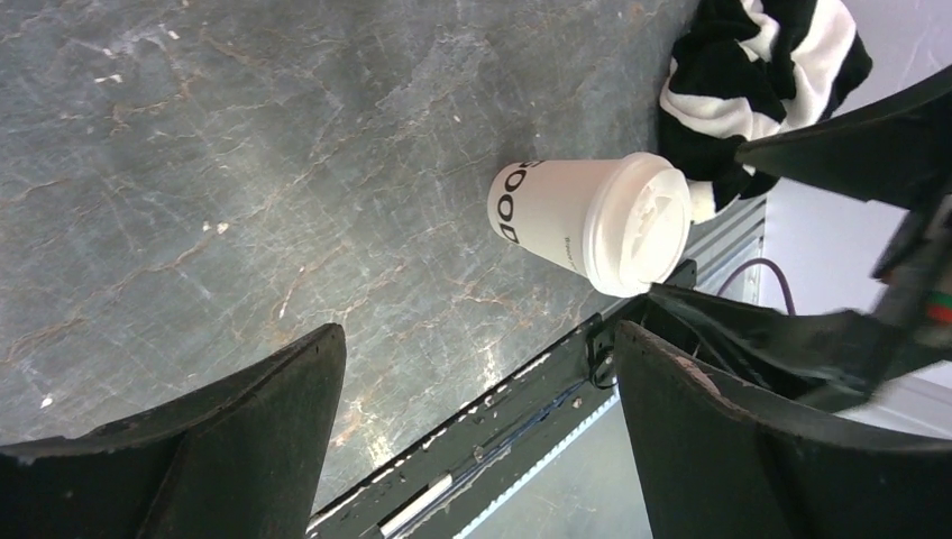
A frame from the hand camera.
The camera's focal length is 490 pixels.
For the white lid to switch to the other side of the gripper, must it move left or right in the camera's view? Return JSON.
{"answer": "left"}
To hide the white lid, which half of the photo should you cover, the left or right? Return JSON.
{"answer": "right"}
